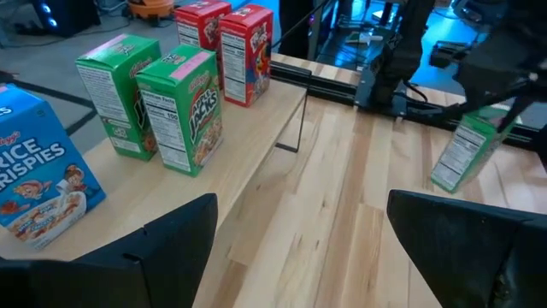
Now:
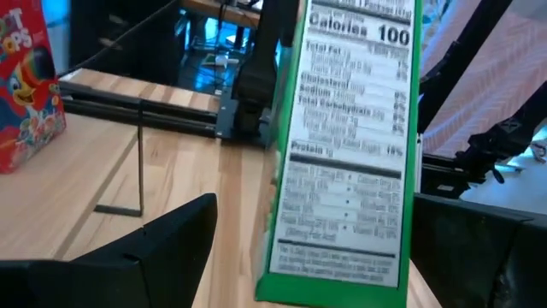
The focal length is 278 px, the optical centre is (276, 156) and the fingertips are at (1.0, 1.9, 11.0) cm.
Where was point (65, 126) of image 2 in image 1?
[268, 85]
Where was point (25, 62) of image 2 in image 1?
[262, 48]
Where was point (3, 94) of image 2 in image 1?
[253, 65]
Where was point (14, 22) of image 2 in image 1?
[263, 29]
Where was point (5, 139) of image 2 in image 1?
[250, 90]
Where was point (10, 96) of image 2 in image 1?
[255, 66]
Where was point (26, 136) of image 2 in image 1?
[256, 89]
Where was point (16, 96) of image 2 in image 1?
[257, 67]
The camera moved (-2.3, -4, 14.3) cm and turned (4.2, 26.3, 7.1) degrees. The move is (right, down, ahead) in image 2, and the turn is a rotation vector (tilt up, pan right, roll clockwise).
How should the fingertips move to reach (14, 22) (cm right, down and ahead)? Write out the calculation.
Match in image 1: (263, 29)
Lens distortion: small
With the camera's turn undone = (263, 29) rotated by (-4.2, -26.3, -7.1) degrees = (108, 47)
Shift in x = 108 - 14 = 94 px
Pixels from centre = 108 - 276 = -168 px
Depth = (focal length * move right - pixels from centre * move ahead) / shift = (278 * (-2.3) - (-168) * 14.3) / 94 = (-639.4 - (-2402.4)) / 94 = 1763 / 94 = 18.8 cm
Right of the camera ~ -17.9 cm
Down from the camera ~ -9.1 cm
From the fingertips = (right, down, depth) - fingertips = (-17.9, -9.1, 18.8) - (1.0, 1.9, 11.0) = (-18.9, -11.0, 7.8) cm
Between the fingers? no
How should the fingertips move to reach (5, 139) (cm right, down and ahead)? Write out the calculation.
Match in image 1: (250, 90)
Lens distortion: small
With the camera's turn undone = (250, 90) rotated by (-4.2, -26.3, -7.1) degrees = (98, 115)
Shift in x = 98 - 5 = 93 px
Pixels from centre = 98 - 276 = -178 px
Depth = (focal length * move right - pixels from centre * move ahead) / shift = (278 * (-2.3) - (-178) * 14.3) / 93 = (-639.4 - (-2545.4)) / 93 = 1906 / 93 = 20.5 cm
Right of the camera ~ -20.3 cm
Down from the camera ~ -1.3 cm
From the fingertips = (right, down, depth) - fingertips = (-20.3, -1.3, 20.5) - (1.0, 1.9, 11.0) = (-21.3, -3.2, 9.5) cm
Between the fingers? no
